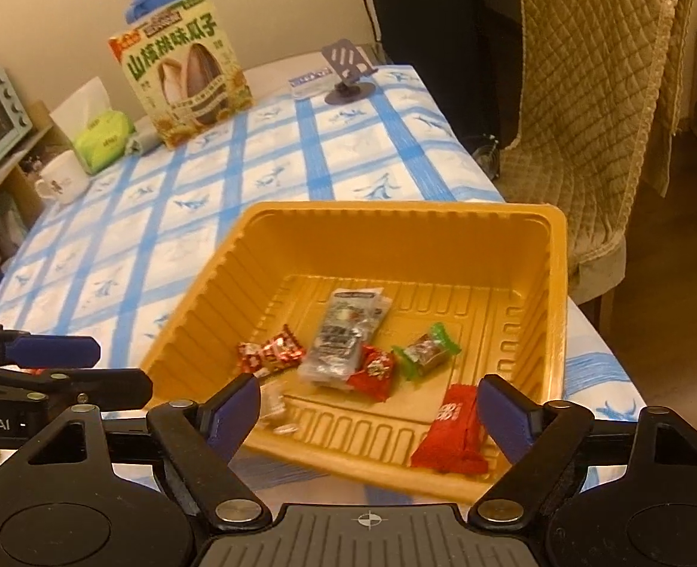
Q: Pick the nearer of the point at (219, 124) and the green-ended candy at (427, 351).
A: The green-ended candy at (427, 351) is closer.
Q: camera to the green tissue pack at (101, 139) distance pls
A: The depth is 80.9cm.
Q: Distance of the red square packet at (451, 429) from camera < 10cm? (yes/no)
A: no
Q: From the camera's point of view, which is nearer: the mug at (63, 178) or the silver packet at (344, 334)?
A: The silver packet sits closer.
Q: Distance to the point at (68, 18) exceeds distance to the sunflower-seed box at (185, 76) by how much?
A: That's about 41.0cm.
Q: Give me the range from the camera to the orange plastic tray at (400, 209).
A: 34.5cm.
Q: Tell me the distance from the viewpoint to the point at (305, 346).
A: Somewhere near 36.1cm.
